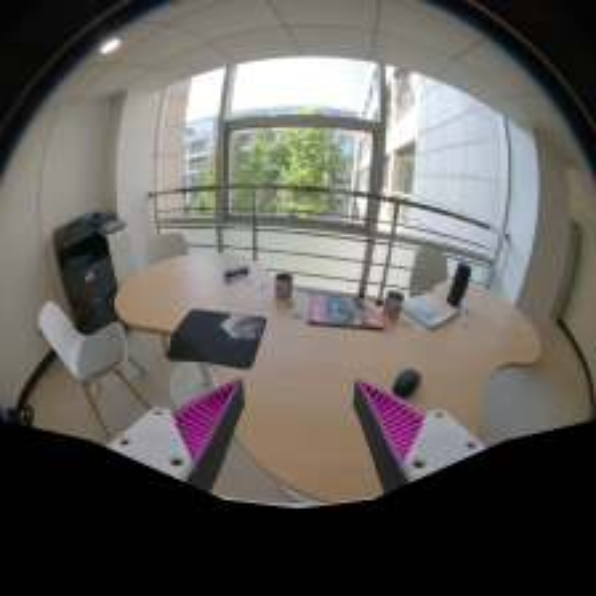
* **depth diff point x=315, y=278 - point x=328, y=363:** 1.72 meters
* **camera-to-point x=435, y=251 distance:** 1.63 meters
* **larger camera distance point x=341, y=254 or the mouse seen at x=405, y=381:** point x=341, y=254
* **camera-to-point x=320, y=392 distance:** 0.54 meters
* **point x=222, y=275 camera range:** 1.11 meters
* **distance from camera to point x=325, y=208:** 2.05 meters
